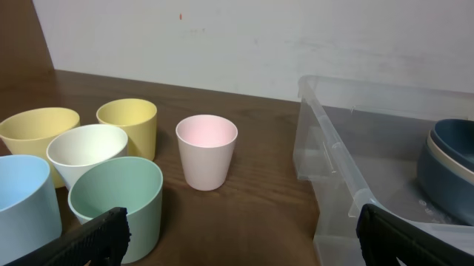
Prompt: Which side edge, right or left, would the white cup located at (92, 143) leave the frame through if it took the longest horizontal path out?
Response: right

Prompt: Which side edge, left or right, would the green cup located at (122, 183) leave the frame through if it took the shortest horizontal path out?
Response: left

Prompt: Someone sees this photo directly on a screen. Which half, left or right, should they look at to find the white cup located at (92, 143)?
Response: left

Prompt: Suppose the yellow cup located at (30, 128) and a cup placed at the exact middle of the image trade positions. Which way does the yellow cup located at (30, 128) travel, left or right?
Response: right

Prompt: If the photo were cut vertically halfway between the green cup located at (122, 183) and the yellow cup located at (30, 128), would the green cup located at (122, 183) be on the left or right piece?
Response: right

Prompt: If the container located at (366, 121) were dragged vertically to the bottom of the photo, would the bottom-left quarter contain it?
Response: no

